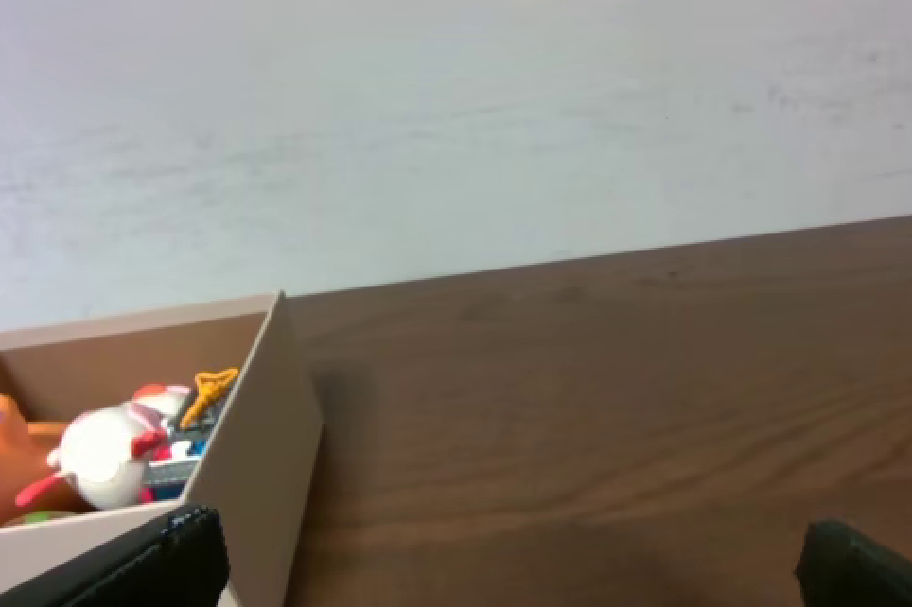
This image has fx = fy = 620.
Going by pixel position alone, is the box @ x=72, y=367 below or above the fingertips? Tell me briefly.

In the picture, the box @ x=72, y=367 is above the fingertips.

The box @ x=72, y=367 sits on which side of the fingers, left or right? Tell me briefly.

Left, as far as I can tell.

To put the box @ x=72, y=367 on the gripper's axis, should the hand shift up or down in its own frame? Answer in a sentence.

Go down.

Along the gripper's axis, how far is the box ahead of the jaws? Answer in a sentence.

The box is 26.3 cm ahead.

